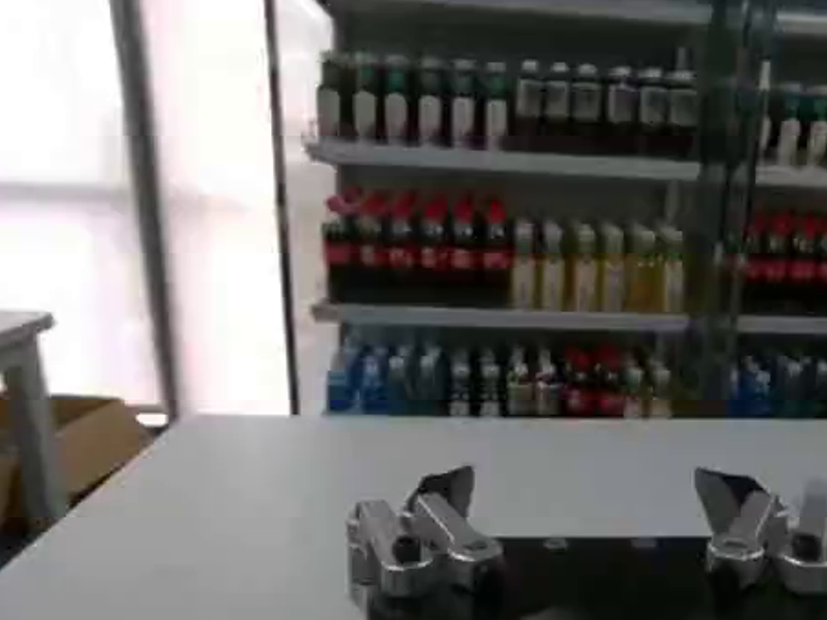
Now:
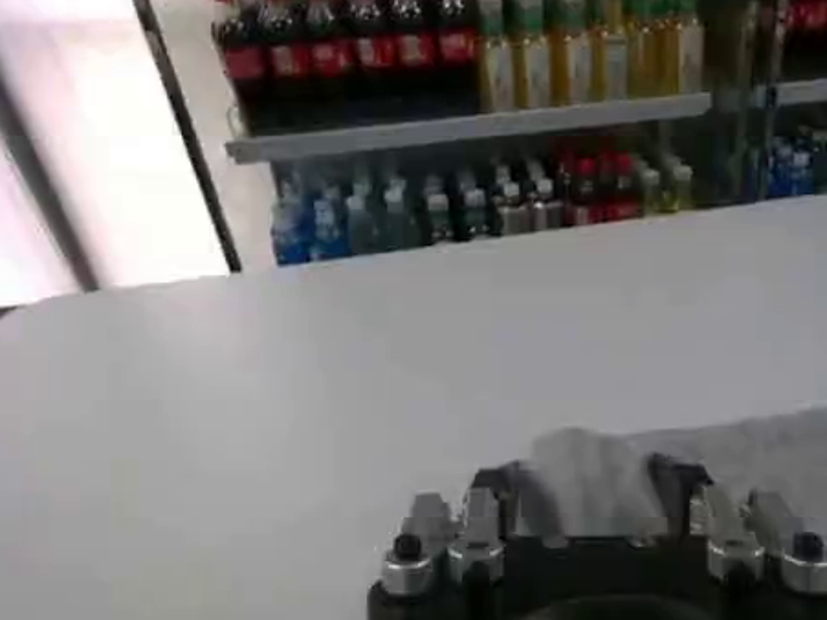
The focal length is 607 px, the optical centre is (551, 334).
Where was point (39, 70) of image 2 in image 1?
[189, 229]
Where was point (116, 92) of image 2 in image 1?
[238, 250]
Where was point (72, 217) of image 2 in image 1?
[175, 337]
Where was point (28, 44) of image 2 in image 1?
[186, 212]
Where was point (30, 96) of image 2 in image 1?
[177, 246]
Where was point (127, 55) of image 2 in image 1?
[254, 226]
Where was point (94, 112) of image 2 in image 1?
[217, 262]
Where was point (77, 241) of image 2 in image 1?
[172, 356]
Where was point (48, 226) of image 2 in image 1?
[154, 341]
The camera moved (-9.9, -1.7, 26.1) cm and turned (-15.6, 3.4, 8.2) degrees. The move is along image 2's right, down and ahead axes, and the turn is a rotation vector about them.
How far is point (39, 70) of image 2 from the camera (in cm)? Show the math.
Match in image 1: (189, 229)
Lens distortion: small
Without the rotation = (189, 229) rotated by (15.6, -3.4, -8.2) degrees = (81, 103)
Shift in x = 81 − 39 = 42 px
Pixels from centre = 81 − 551 = -470 px
Depth = (focal length × move right − pixels from centre × move ahead) ÷ shift = (607 × (-9.9) − (-470) × 26.1) ÷ 42 = (-6009.3 − (-12267)) ÷ 42 = 6257.7 ÷ 42 = 149.0 cm
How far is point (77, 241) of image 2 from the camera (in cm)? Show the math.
Match in image 1: (172, 356)
Lens distortion: small
Without the rotation = (172, 356) rotated by (15.6, -3.4, -8.2) degrees = (109, 247)
Shift in x = 109 − 77 = 32 px
Pixels from centre = 109 − 551 = -442 px
Depth = (focal length × move right − pixels from centre × move ahead) ÷ shift = (607 × (-9.9) − (-442) × 26.1) ÷ 32 = (-6009.3 − (-11536.2)) ÷ 32 = 5526.9 ÷ 32 = 172.7 cm
